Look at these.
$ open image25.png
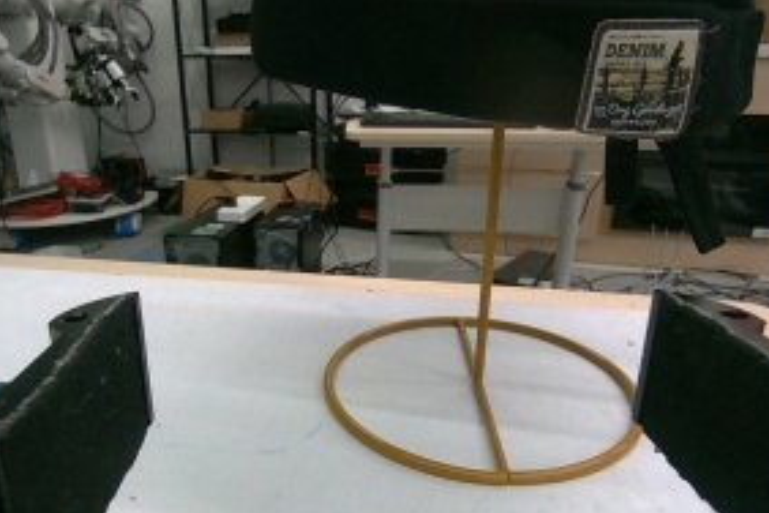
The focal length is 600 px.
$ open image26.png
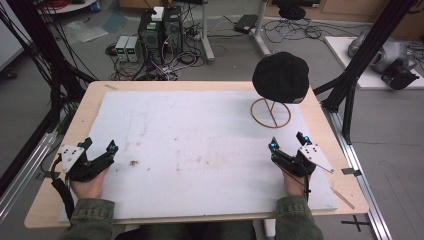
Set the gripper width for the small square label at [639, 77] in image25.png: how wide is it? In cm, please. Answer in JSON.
{"estimate_cm": 3}
